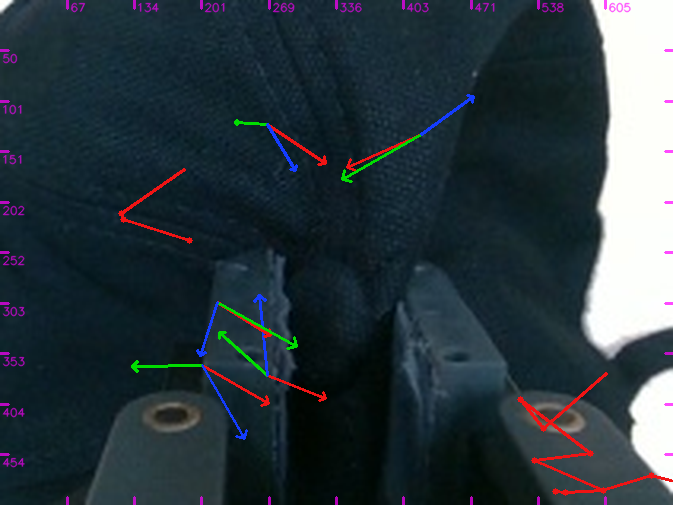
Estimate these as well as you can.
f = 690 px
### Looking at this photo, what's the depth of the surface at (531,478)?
About 6.4 centimeters

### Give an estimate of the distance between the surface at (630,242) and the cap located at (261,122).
About 15.1 centimeters

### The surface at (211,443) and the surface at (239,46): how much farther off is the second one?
About 2.9 centimeters

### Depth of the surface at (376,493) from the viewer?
About 9.2 centimeters

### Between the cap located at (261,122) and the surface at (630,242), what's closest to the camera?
The cap located at (261,122)

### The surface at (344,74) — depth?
About 9.4 centimeters

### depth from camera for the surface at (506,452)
About 7.0 centimeters

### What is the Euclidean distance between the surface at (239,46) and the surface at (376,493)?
About 6.3 centimeters

